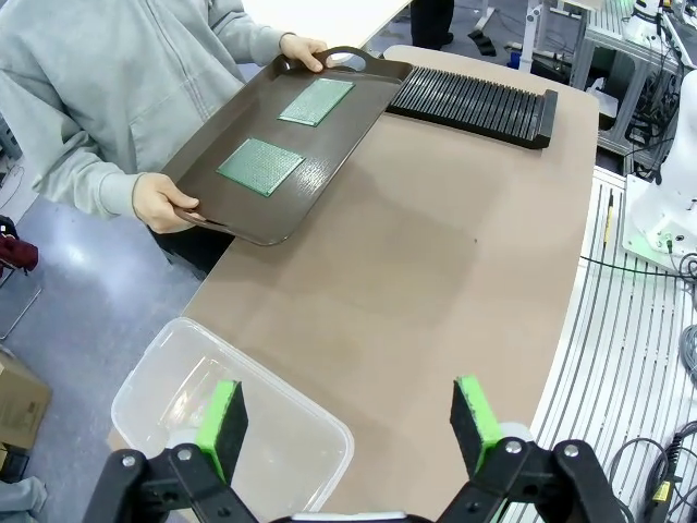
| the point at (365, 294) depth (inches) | 24.6 |
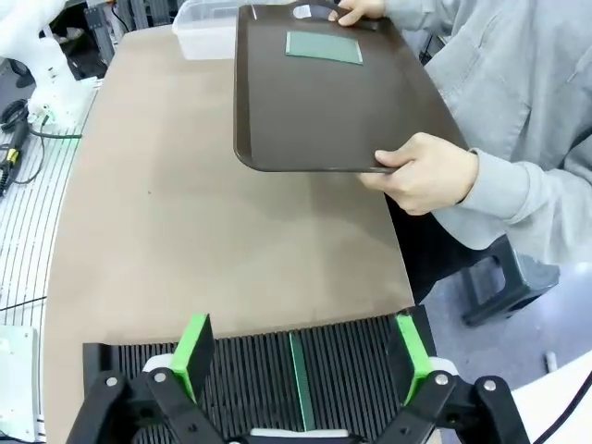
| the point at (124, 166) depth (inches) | 22.1 |
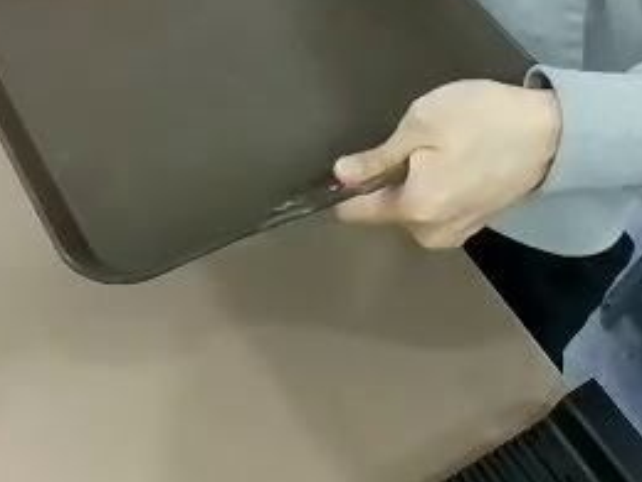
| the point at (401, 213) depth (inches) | 18.3 |
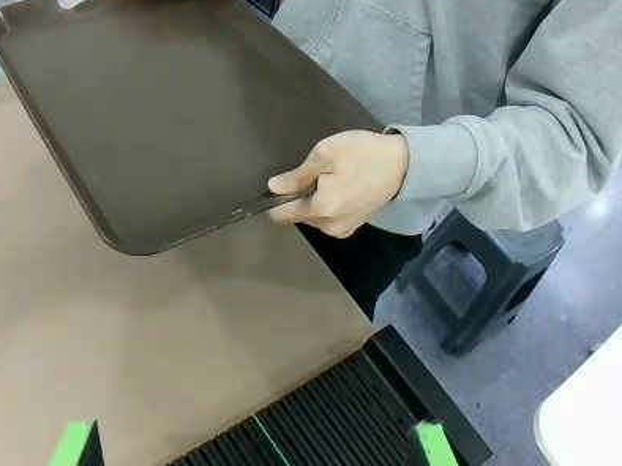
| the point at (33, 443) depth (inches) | 19.3 |
